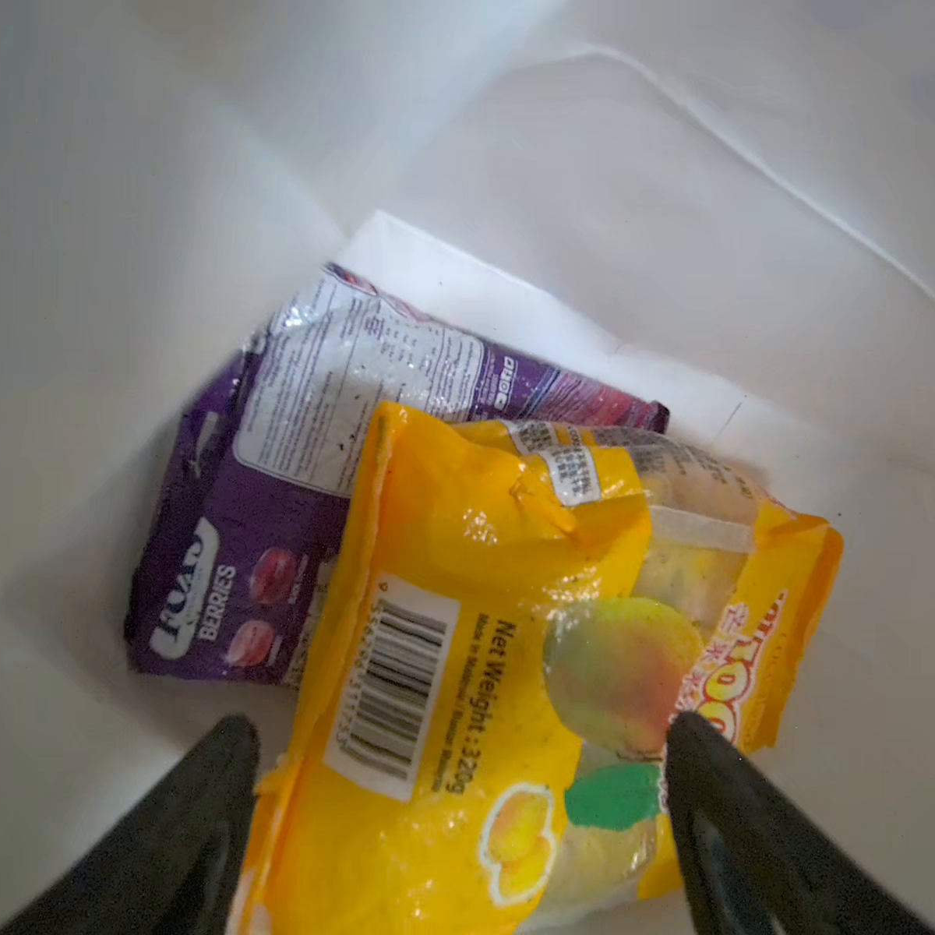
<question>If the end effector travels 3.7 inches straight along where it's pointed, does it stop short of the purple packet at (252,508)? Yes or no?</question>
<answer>No.</answer>
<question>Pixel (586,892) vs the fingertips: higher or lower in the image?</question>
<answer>Lower.</answer>
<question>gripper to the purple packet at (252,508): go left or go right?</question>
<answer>Left.</answer>
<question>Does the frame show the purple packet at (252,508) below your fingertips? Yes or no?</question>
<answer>No.</answer>
